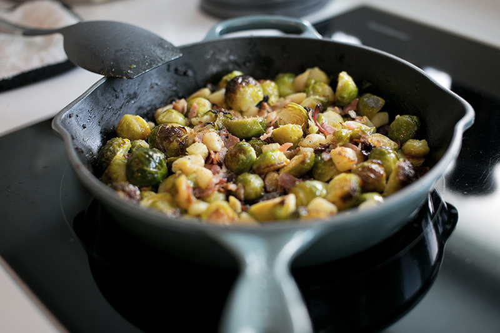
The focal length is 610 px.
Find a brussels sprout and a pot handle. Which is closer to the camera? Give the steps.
Brussels sprout: pixel (274, 208), depth ≈ 39.0 cm
Pot handle: pixel (263, 24), depth ≈ 55.3 cm
Comparison: 39.0 < 55.3
Answer: brussels sprout
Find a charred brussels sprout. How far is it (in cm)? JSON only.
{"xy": [170, 139], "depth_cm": 47.2}
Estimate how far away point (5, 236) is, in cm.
43.2
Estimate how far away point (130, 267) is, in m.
0.405
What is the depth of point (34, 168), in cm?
49.2
